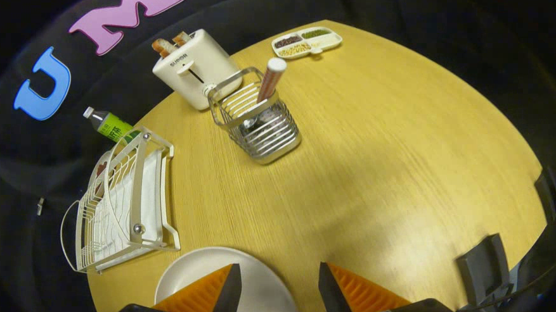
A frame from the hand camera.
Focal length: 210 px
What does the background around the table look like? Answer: It is dark, mostly black, with some large colorful letters showing on one side.
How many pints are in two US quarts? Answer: Four pints
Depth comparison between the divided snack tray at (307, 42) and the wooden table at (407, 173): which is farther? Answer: The divided snack tray is further away.
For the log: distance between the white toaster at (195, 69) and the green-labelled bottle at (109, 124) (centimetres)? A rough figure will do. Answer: That's roughly 26 cm.
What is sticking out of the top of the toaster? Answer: Two slices of bread or toast are sticking out of the toaster's slots.
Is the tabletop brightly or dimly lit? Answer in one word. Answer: Brightly
